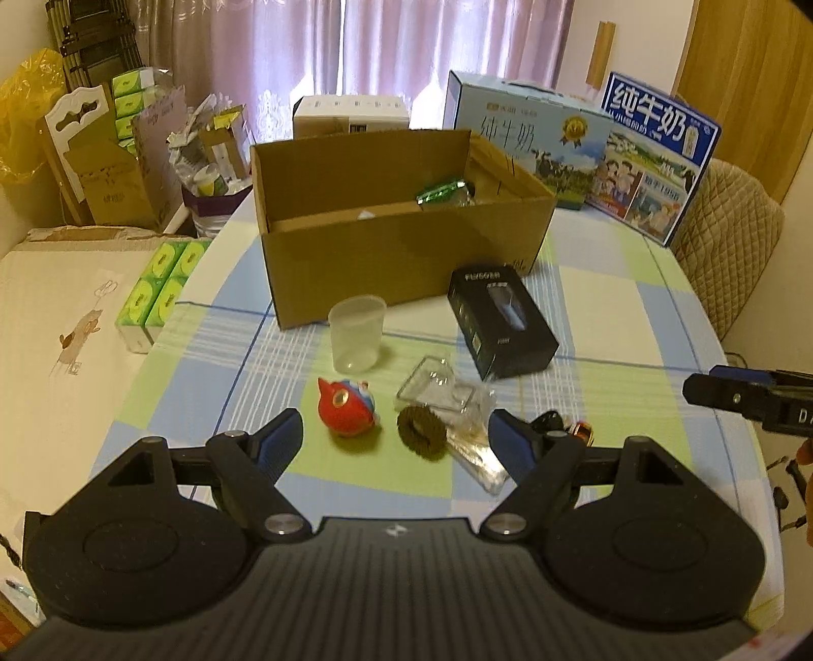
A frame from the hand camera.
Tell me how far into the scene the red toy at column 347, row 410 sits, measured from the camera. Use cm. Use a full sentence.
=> From where the picture was taken, the red toy at column 347, row 410 is about 29.5 cm away.
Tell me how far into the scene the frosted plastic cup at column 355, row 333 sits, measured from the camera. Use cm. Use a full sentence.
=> From where the picture was taken, the frosted plastic cup at column 355, row 333 is about 34.9 cm away.
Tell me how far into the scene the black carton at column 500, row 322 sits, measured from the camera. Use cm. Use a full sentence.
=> From where the picture was taken, the black carton at column 500, row 322 is about 37.5 cm away.
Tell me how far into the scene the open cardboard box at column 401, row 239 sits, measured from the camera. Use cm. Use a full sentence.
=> From where the picture was taken, the open cardboard box at column 401, row 239 is about 36.5 cm away.
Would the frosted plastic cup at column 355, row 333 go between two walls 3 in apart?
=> yes
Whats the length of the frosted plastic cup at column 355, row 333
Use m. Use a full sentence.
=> The estimate for the length of the frosted plastic cup at column 355, row 333 is 0.074 m.
